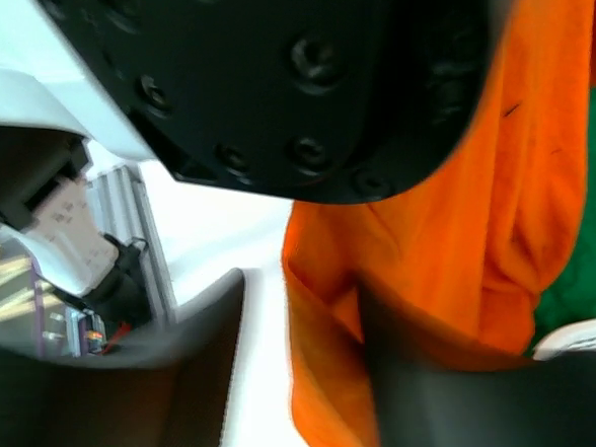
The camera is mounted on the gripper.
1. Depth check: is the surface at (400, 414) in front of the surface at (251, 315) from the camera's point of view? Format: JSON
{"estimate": true}
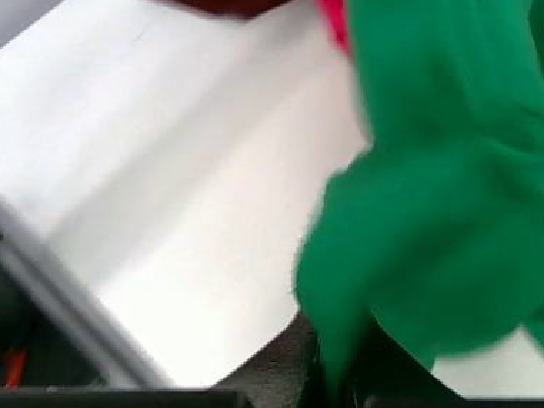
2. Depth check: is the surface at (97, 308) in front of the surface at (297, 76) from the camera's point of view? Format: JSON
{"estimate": true}
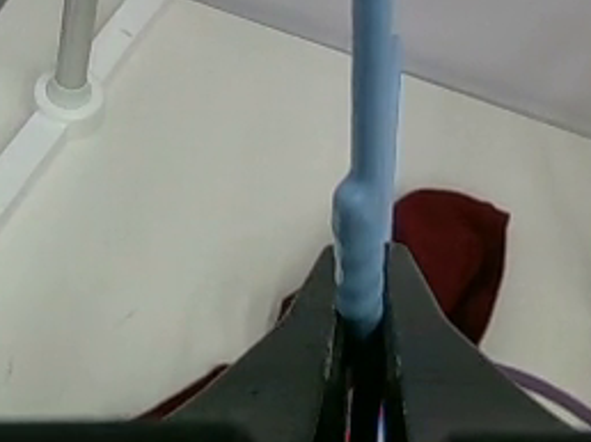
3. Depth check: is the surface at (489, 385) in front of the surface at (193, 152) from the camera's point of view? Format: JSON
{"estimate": true}
